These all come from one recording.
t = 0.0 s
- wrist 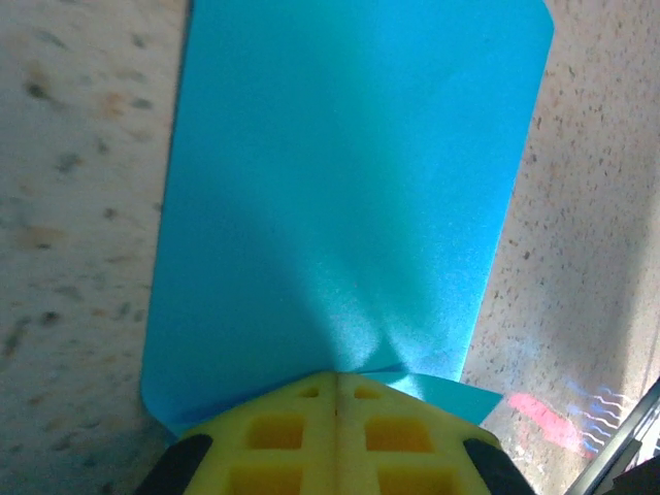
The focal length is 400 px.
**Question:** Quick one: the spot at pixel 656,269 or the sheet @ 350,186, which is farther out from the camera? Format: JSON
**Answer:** {"answer": "spot at pixel 656,269"}

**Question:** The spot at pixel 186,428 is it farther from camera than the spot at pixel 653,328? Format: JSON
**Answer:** {"answer": false}

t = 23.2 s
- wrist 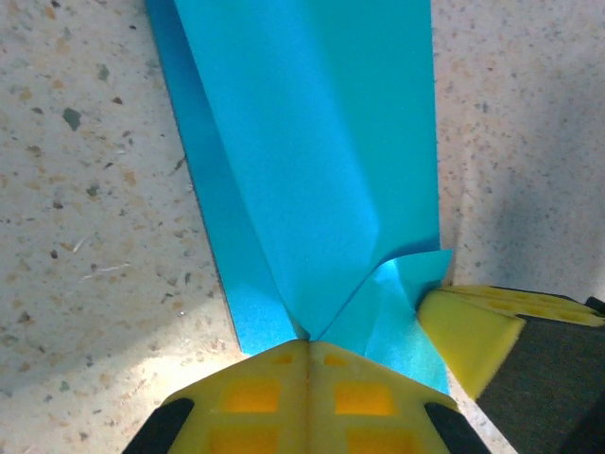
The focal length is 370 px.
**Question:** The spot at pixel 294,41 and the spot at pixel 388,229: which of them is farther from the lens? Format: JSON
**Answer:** {"answer": "spot at pixel 388,229"}

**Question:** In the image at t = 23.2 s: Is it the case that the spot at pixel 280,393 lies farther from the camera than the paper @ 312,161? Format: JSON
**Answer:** {"answer": false}

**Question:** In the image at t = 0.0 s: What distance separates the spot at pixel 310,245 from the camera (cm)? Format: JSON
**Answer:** {"answer_cm": 8.2}

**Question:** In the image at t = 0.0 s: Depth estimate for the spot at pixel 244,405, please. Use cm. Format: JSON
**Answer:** {"answer_cm": 7.4}

